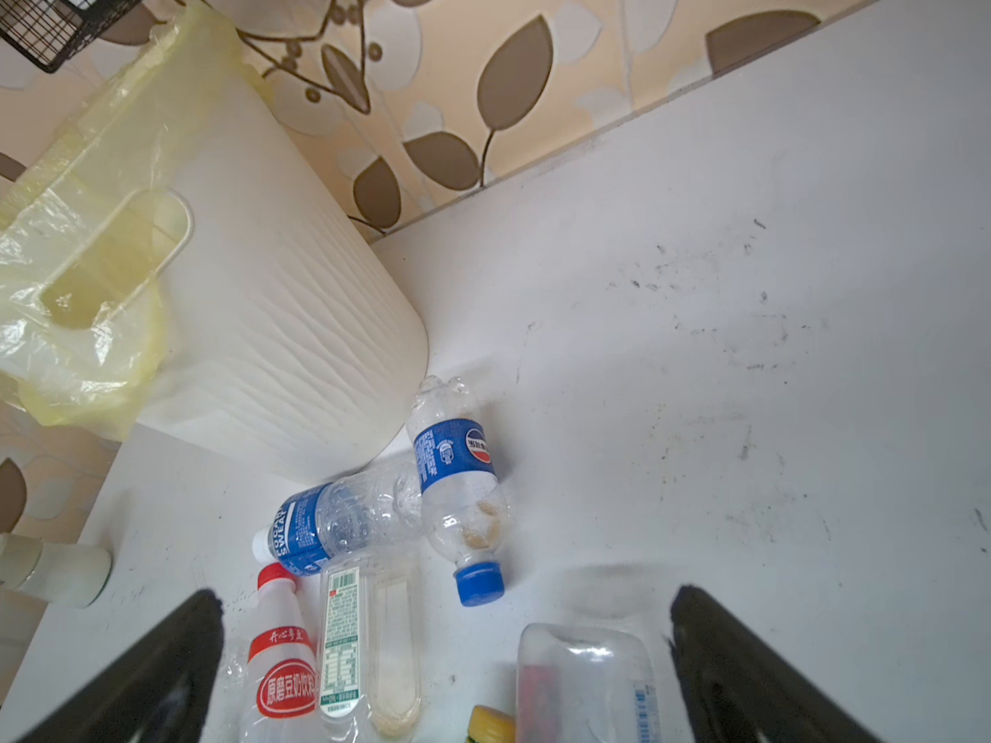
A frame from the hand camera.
### The white ribbed bin at x=291, y=373 to the right of fingertips? Answer in JSON.
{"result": false}

### The labelled bottle at x=349, y=515 is where the yellow bag at x=40, y=303 has to end up. Which way does it move, left or right? Answer in JSON.
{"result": "right"}

### The labelled bottle at x=349, y=515 is the target. Does the yellow bag at x=40, y=303 need to go farther from the camera or closer to it to reach it? Answer with one word. Answer in JSON.
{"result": "farther"}

